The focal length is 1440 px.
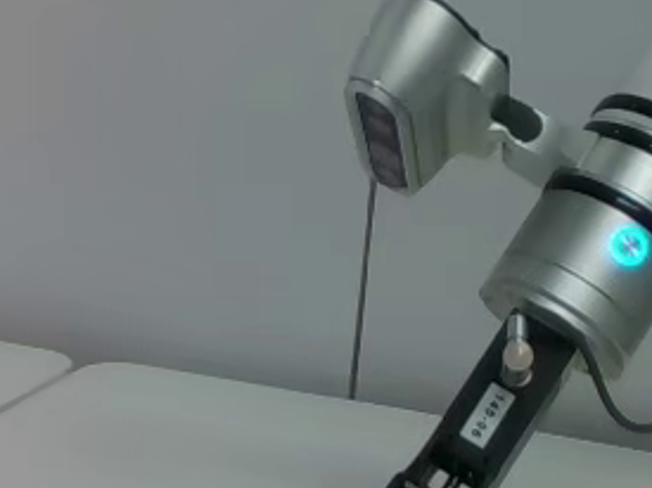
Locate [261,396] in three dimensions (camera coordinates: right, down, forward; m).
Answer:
(-0.038, 0.090, 0.843)

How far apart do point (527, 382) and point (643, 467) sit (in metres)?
0.36

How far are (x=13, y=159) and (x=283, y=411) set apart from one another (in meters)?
0.23

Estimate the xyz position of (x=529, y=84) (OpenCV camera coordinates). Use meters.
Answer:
(0.112, -0.088, 0.799)

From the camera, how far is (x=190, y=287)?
87.7cm

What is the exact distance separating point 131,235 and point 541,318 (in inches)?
18.39

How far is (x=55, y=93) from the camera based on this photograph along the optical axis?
0.87m

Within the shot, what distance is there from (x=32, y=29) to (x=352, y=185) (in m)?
0.21

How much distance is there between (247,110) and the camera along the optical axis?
84.4cm

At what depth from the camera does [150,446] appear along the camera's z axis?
2.436ft

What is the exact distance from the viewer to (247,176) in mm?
853

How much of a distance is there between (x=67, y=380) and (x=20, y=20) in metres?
0.22

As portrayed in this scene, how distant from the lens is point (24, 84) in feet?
2.87

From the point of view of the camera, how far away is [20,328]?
0.91m

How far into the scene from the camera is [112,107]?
2.838 ft

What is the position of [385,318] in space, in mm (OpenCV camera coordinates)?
(35, 44, 850)

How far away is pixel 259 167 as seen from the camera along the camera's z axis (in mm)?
850

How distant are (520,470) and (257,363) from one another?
7.51 inches
